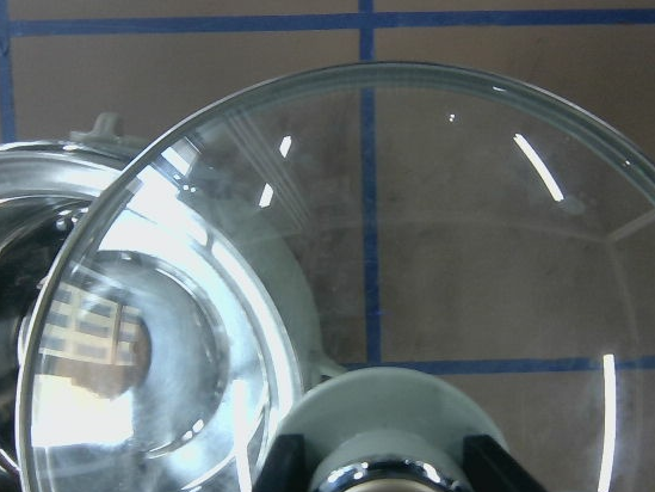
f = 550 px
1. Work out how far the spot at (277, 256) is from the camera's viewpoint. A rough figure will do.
27 centimetres, roughly.
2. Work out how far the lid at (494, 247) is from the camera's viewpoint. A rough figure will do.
35 centimetres, roughly.
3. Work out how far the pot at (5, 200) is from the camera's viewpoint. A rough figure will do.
28 centimetres, roughly.
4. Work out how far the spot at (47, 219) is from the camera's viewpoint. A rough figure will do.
32 centimetres, roughly.
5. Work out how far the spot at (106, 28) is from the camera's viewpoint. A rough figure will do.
37 centimetres, roughly.
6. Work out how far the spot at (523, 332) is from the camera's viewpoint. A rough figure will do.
38 centimetres, roughly.
